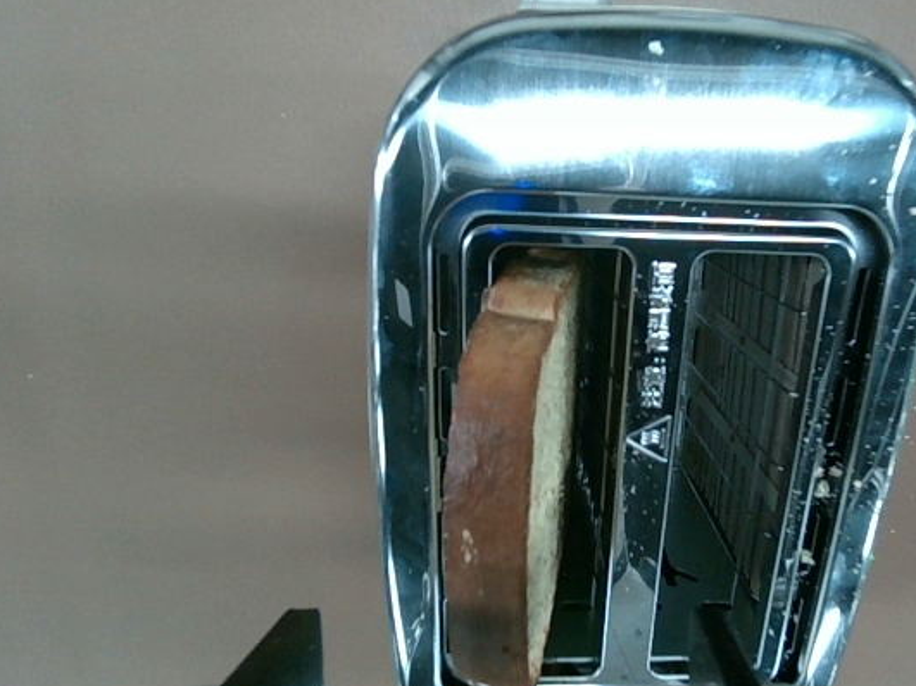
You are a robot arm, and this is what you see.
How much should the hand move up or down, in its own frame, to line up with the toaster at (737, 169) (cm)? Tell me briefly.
Go 11cm up.
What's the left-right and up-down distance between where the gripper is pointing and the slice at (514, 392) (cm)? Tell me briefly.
Slide 0cm right and 6cm up.
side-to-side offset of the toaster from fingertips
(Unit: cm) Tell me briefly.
6cm right, roughly.
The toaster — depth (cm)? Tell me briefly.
Depth: 16cm.
